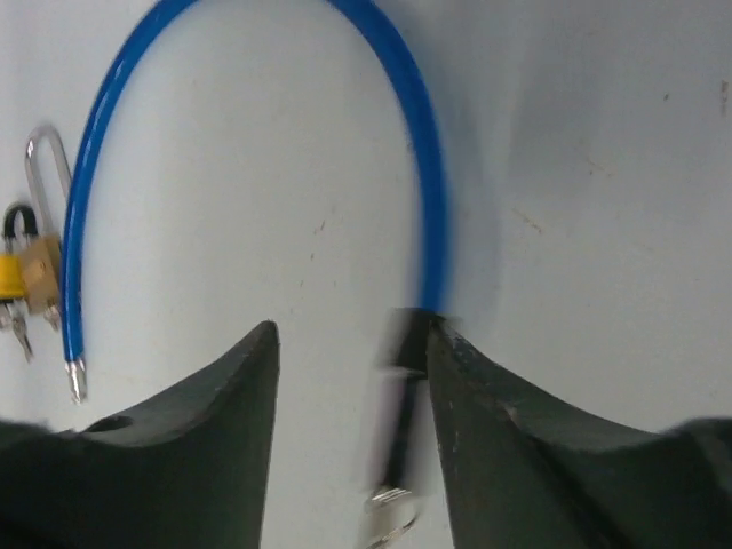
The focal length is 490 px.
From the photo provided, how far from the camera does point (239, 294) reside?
0.870ft

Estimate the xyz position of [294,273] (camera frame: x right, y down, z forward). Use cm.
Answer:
(-3.5, 0.0, 24.2)

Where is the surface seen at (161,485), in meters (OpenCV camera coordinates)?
(-0.024, 0.024, 0.056)

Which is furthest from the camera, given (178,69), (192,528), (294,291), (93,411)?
(93,411)

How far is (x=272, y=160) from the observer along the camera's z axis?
24.5cm

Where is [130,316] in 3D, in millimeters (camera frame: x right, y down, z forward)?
(-157, 28, 323)

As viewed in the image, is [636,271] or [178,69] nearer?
[636,271]

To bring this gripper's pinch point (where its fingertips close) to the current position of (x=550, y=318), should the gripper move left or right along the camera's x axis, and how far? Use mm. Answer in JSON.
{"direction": "right", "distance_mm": 70}

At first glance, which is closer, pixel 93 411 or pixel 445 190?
pixel 445 190

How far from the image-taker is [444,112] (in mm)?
195

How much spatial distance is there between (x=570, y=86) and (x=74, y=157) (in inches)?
13.16

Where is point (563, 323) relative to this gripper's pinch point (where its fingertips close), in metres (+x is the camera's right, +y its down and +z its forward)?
(0.074, 0.000, 0.027)

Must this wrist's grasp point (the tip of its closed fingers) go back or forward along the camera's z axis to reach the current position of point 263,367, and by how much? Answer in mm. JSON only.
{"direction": "back", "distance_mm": 34}

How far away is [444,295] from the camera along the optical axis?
196mm

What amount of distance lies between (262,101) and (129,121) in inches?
4.60

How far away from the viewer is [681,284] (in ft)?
0.512

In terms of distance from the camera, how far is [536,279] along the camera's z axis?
18.0 cm

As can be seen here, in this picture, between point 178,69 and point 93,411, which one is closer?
point 178,69

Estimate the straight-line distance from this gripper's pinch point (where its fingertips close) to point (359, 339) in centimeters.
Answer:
7.6

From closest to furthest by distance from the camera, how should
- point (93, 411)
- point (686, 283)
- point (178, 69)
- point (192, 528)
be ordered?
point (192, 528) → point (686, 283) → point (178, 69) → point (93, 411)

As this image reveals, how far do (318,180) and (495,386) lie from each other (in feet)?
0.518

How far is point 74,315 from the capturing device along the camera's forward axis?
0.355 meters

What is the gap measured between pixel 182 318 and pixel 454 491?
22.7 centimetres

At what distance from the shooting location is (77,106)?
0.341 metres

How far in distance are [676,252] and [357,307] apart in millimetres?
124

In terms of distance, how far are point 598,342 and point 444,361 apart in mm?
81

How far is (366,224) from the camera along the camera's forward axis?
0.716 ft
